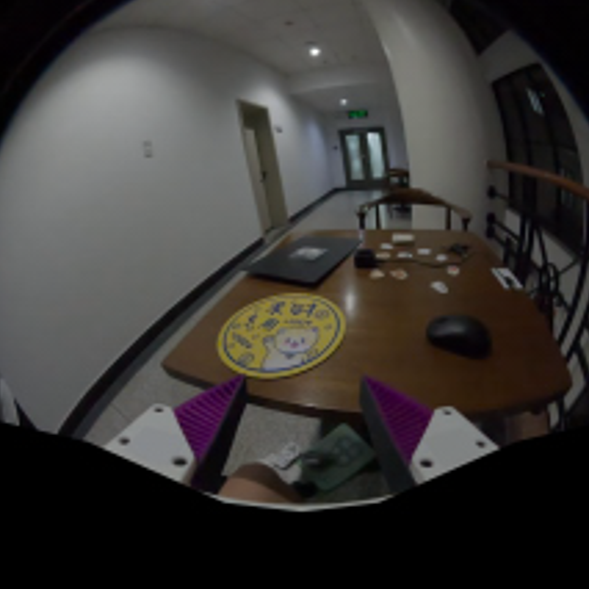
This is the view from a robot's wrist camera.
wooden table in frame	yes
the surface at (186,261) camera range	207.9 cm
direct distance the surface at (106,203)–the black mouse at (457,335)	191.8 cm
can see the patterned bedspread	no
depth reading for the round yellow mouse mat	39.5 cm
the dark closed laptop z distance from camera	63.2 cm
